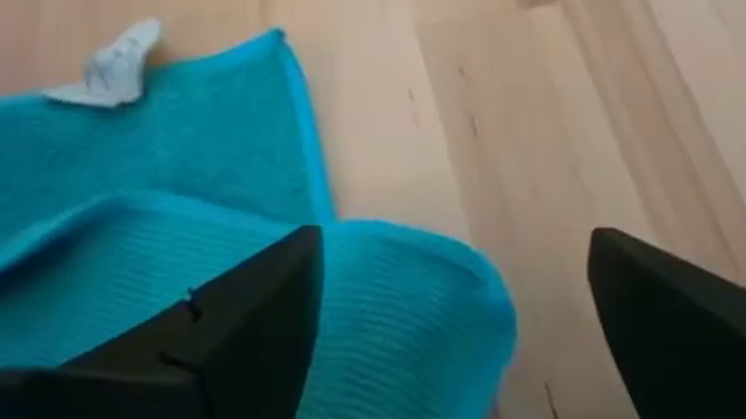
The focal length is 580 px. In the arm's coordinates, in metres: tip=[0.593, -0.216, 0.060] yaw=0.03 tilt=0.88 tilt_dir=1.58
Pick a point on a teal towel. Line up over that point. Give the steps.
Teal towel: pixel (402, 295)
Going straight down, the gripper lands at: (448, 291)
Offset right in the image ≈ -0.011 m
Offset up in the image ≈ -0.001 m
Image right, in the arm's axes = (cos(yaw), sin(yaw)) = (cos(0.03), sin(0.03)) = (1.000, 0.030)
Image up, in the arm's axes = (-sin(yaw), cos(yaw)) = (-0.030, 1.000)
Move = offset right × image right + offset up × image up = -0.011 × (1.000, 0.030) + (-0.001) × (-0.030, 1.000) = (-0.011, -0.001) m
New position = tip + move = (0.593, -0.216) + (-0.011, -0.001) = (0.582, -0.217) m
Length of the move = √((-0.011)² + (-0.001)²) = 0.011 m
Lined up to begin with (within 0.02 m)? 0.011 < 0.02, so yes
